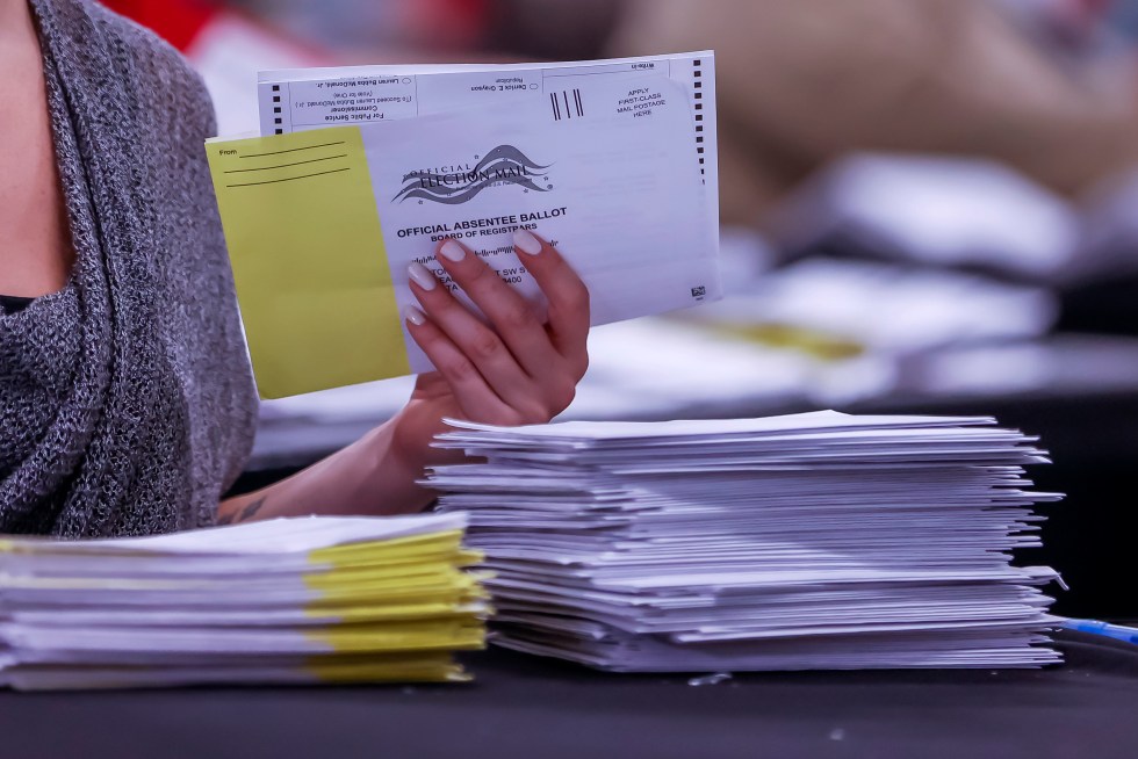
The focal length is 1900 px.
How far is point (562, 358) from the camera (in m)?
0.947
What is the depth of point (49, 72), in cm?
92.7
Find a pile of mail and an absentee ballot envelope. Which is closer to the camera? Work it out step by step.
Pile of mail: at (756, 542), depth ≈ 75.9 cm
Absentee ballot envelope: at (468, 194), depth ≈ 86.9 cm
Depths: 75.9 < 86.9
Answer: pile of mail
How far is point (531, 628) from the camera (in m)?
0.777
